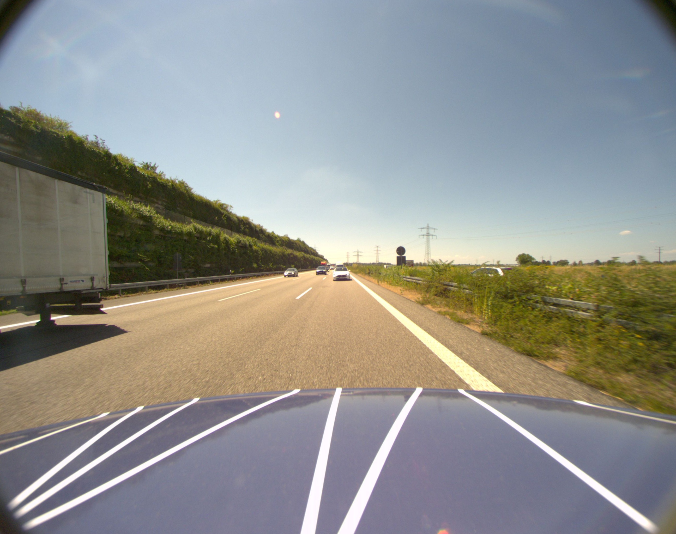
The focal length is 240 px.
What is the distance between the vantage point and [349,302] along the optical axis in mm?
10417

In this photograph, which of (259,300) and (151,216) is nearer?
(259,300)

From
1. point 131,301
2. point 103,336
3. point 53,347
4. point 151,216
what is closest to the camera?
point 53,347

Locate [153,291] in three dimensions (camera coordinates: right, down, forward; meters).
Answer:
(-15.19, 1.76, 19.37)

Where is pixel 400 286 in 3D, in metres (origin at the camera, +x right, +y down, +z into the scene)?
(4.40, 1.19, 17.06)

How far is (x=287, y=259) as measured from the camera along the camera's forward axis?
2907 inches

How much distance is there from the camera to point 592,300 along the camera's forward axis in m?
4.17

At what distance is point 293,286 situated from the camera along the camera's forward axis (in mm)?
20581

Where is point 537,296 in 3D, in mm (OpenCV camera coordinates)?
(4530, 618, 5432)

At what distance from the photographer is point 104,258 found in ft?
22.6

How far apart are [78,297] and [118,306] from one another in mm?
6207

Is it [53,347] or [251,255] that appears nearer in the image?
[53,347]

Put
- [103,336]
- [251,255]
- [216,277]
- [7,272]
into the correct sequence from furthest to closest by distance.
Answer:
[251,255]
[216,277]
[103,336]
[7,272]

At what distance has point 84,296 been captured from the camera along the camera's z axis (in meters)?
6.45

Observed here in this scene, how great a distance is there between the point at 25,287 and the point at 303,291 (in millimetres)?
11485

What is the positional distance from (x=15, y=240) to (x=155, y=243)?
19.2m

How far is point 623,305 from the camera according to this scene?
3.41 metres

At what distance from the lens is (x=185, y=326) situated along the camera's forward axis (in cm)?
703

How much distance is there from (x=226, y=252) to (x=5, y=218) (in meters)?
31.3

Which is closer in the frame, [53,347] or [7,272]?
[7,272]

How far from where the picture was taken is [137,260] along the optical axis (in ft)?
62.3

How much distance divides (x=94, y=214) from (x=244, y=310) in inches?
206

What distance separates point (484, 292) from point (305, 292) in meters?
10.3
